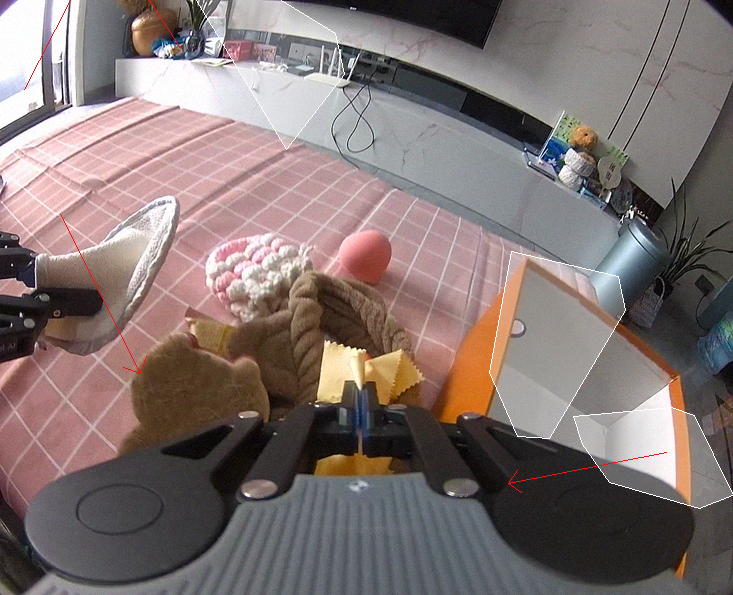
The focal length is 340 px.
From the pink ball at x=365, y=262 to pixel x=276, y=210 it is 15 cm.
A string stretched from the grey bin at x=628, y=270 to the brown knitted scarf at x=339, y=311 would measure 135 cm.
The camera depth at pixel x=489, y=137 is 134 cm.
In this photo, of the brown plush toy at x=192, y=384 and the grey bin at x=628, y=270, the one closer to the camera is the brown plush toy.
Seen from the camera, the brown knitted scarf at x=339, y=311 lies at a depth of 28 cm.
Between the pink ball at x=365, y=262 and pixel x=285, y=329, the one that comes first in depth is pixel x=285, y=329.
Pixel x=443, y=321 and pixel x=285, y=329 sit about 17 cm from each other.
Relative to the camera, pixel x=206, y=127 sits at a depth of 54 cm.
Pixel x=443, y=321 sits 35 cm from the camera.
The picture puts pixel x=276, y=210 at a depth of 40 cm.
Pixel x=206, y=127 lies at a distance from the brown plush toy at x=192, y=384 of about 58 cm.
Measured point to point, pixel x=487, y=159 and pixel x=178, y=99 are 176 cm apart.
